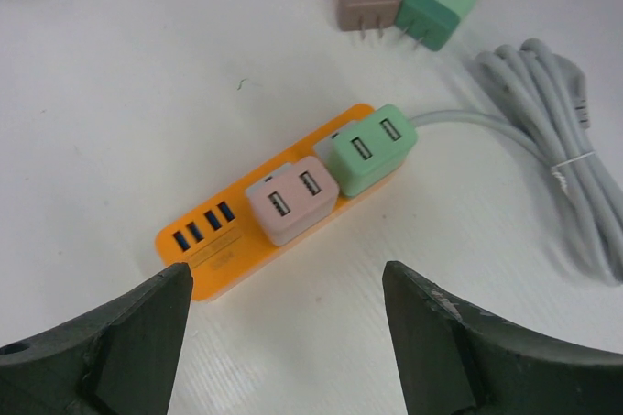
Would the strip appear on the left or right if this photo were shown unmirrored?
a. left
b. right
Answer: a
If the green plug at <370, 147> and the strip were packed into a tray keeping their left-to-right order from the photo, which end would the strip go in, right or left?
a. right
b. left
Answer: b
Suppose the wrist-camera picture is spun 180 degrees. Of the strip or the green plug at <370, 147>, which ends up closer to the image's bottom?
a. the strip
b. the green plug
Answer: b
